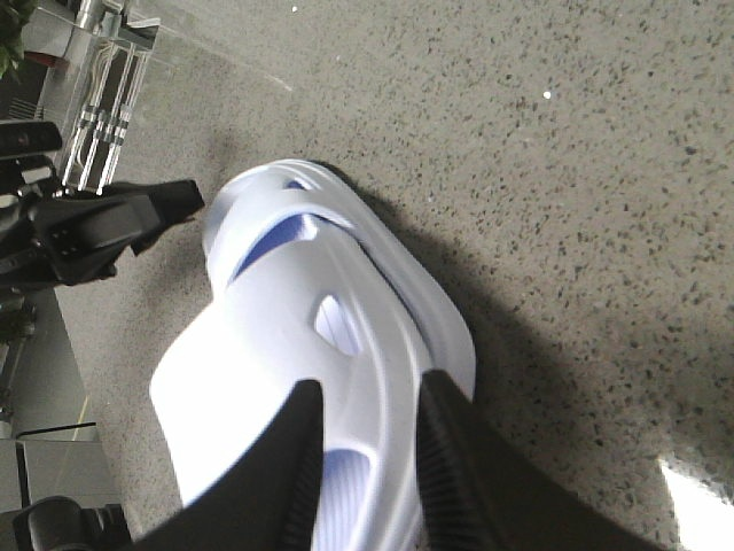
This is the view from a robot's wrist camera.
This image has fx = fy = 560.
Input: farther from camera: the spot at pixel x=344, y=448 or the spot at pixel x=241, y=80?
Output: the spot at pixel x=241, y=80
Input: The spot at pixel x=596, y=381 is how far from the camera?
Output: 18.9 cm
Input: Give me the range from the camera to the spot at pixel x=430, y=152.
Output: 28.0 cm
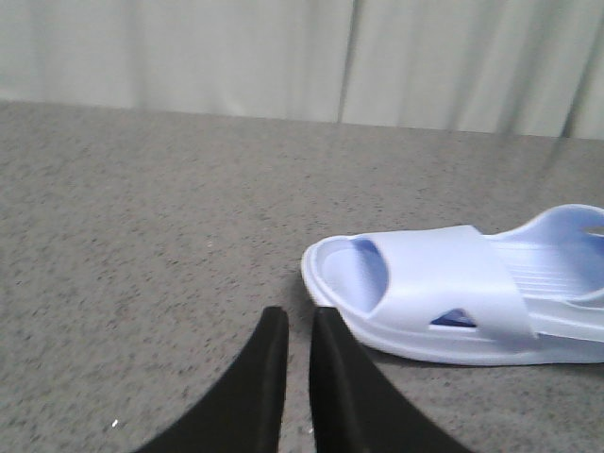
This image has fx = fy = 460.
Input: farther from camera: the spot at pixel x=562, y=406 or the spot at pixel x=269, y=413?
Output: the spot at pixel x=562, y=406
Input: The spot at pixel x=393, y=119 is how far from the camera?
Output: 65.6 cm
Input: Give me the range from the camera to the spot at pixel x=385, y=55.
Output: 59.8 cm
